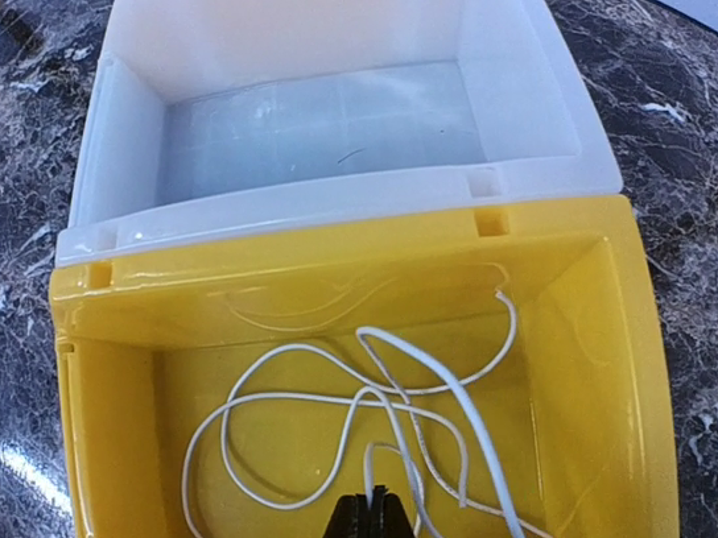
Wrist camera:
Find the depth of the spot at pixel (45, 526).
15.1cm
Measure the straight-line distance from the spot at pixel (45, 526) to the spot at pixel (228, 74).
22.9cm
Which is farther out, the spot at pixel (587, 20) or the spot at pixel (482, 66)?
the spot at pixel (587, 20)
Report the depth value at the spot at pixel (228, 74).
19.0cm
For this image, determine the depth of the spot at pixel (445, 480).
14.5cm
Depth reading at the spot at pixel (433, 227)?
9.1cm
